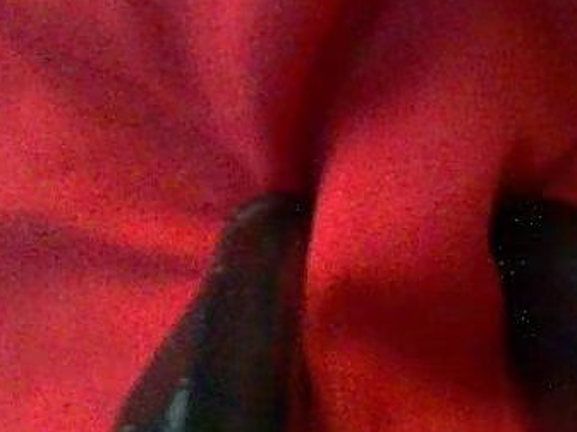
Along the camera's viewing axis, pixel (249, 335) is seven centimetres out.
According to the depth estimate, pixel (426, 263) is seven centimetres from the camera.
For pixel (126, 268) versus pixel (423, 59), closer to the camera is pixel (423, 59).
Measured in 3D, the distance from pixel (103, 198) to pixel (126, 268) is one centimetre.
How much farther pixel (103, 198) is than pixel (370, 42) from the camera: three centimetres.
